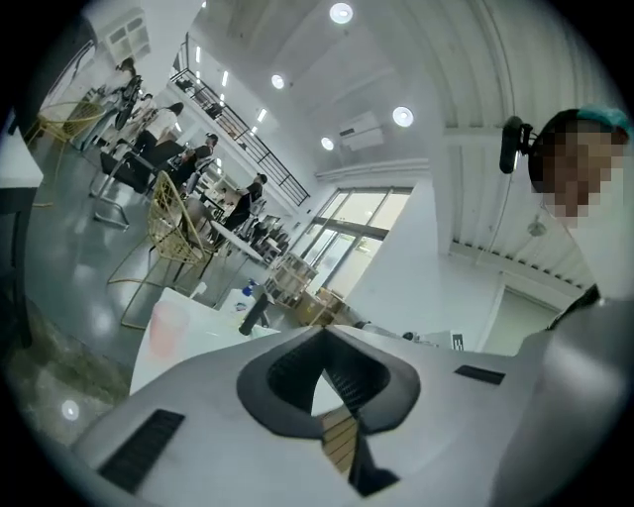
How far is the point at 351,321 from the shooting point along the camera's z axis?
230.1 centimetres

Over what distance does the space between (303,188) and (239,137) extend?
11.275 feet

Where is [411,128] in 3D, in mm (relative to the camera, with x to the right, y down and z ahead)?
(2463, -3352, 2941)

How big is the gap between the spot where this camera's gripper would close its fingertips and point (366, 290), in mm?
2878

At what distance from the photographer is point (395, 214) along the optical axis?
12.065 ft

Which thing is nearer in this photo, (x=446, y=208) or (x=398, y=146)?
(x=446, y=208)

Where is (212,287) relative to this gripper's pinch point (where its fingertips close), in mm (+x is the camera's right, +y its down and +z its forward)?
(-1269, 358, 1411)

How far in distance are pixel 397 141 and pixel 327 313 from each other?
499.2 centimetres

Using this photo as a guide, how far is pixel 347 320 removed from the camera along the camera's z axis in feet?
7.728

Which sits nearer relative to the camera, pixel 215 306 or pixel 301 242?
pixel 215 306

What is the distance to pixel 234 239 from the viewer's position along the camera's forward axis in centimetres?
103.6

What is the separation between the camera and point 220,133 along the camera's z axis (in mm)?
3819

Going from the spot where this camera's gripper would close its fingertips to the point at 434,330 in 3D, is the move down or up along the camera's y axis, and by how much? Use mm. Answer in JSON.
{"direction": "down", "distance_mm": 1080}

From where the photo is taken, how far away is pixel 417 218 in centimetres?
286.7

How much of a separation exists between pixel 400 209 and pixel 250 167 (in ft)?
17.597

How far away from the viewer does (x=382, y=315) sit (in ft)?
7.625

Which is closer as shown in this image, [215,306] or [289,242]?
[215,306]

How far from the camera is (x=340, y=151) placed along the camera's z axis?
5.167 m

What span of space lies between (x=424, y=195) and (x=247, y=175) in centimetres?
608.5

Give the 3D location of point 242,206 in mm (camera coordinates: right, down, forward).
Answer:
(-1294, -777, 2281)

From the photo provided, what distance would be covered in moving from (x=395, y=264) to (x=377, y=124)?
3967mm

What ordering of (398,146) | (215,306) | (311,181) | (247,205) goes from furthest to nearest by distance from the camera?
(311,181) > (398,146) > (247,205) > (215,306)

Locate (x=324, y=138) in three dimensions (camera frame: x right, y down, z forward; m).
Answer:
(0.169, -4.133, 4.611)

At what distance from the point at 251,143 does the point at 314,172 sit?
311.1cm

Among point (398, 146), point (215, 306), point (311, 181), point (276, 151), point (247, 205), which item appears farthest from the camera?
point (311, 181)

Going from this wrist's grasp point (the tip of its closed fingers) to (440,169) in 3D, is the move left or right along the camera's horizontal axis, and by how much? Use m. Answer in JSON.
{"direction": "right", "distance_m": 1.210}

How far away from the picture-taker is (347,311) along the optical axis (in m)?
2.438
